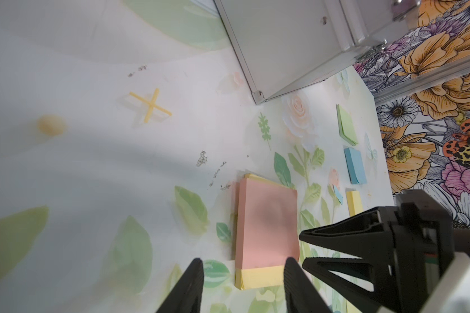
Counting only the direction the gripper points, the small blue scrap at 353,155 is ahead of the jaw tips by 32.9 cm.
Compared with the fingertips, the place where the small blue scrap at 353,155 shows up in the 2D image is higher.
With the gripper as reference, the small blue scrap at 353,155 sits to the right.
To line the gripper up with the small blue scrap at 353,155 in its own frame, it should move 24.6 cm right and 9.4 cm down.
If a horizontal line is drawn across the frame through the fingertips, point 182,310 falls below it.
